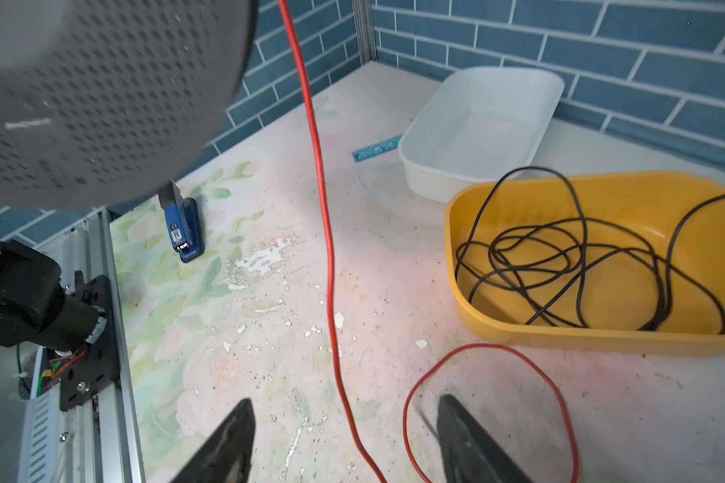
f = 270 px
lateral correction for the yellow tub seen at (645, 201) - 316 millimeters right.
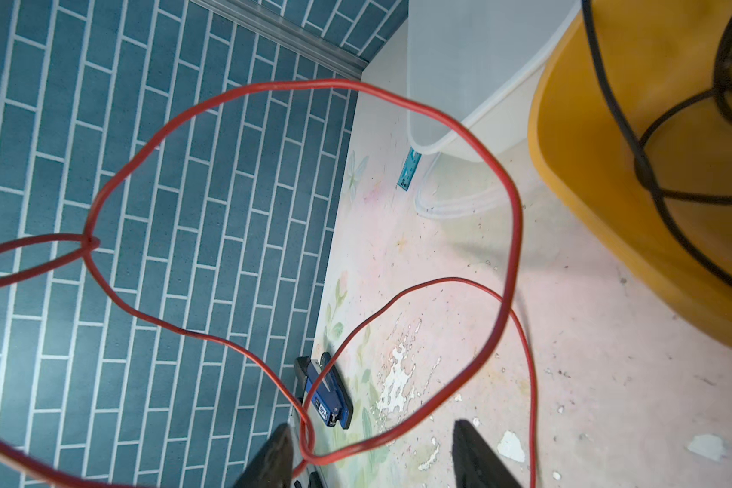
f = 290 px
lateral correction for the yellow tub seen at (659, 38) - 140 millimeters right.
